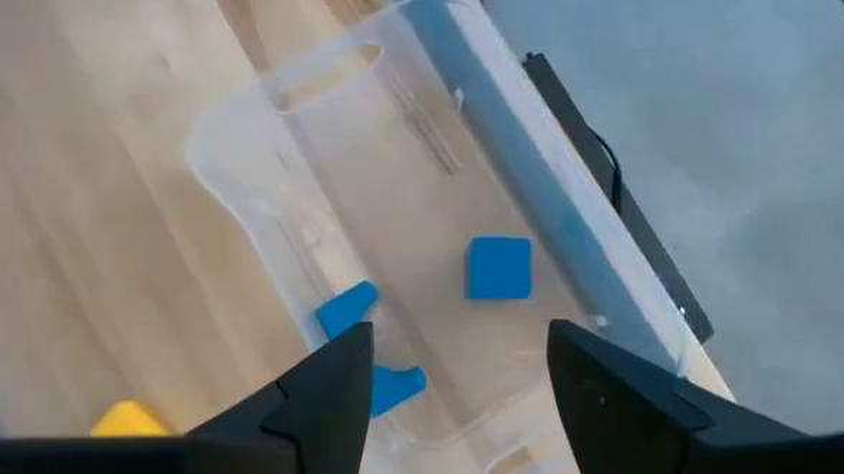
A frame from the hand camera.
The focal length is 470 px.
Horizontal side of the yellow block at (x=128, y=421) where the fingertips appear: right
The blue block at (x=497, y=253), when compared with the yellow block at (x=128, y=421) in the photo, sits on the right.
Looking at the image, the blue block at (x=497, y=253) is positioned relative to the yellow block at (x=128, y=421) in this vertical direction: up.
